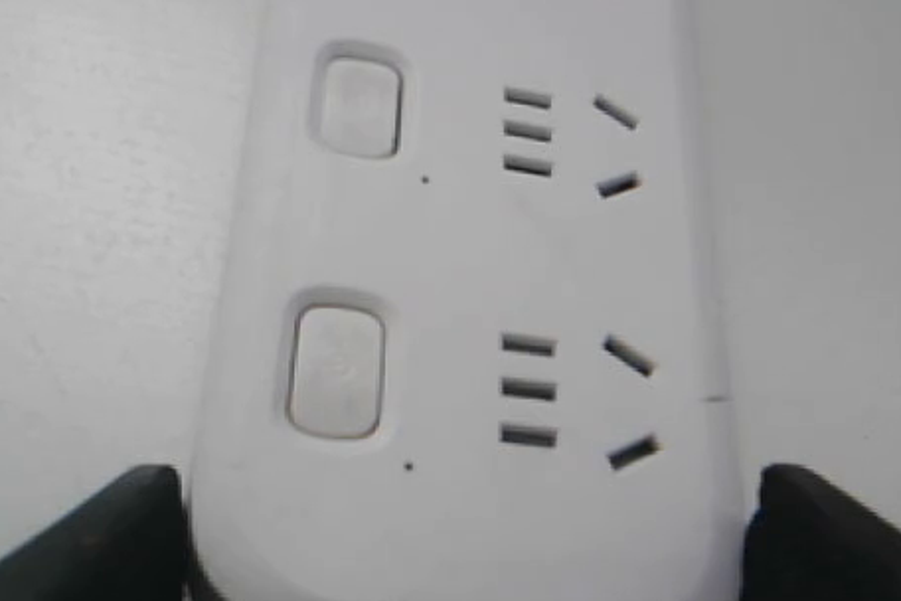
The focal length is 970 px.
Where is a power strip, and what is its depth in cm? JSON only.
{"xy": [463, 469], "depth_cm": 12.0}
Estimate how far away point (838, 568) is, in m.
0.098
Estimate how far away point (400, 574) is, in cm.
11.3
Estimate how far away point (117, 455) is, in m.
0.142
